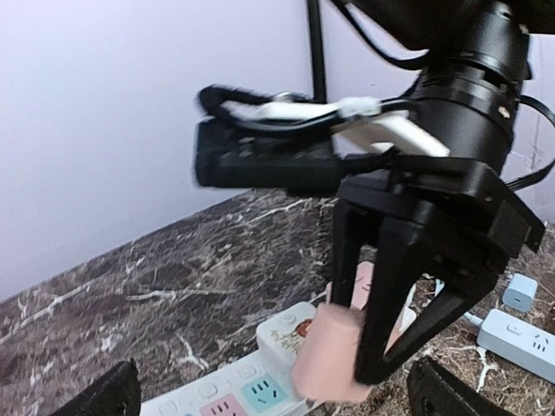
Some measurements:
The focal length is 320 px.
Relative to the camera, the spot at (116, 398) sits at a depth of 0.071m.
The camera is separated from the spot at (351, 0) by 0.118m.
The distance separating the spot at (351, 0) and the spot at (269, 305) is roughly 0.362m.
distance from the spot at (386, 126) to the spot at (453, 312) is roughly 0.088m
The camera is separated from the spot at (386, 126) by 0.108m.
Comparing the spot at (453, 225) and the spot at (269, 305), the more distant object is the spot at (269, 305).
When the spot at (460, 193) and the spot at (453, 312) are compared by distance to the camera, the closer is the spot at (460, 193).
